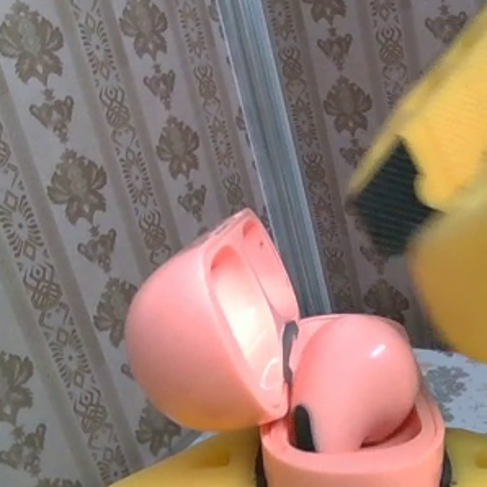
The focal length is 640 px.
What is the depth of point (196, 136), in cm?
75.0
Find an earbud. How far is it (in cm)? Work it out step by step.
Location: (355, 384)
Edges: (293, 384), (419, 384)
Apparent size = 419 - 293 = 126 px
True size ≈ 1.5 cm
Distance = focal length * true size / apparent size = 640 * 1.5 / 126 = 7.6 cm
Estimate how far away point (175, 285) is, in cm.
6.6
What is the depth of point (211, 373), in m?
0.064
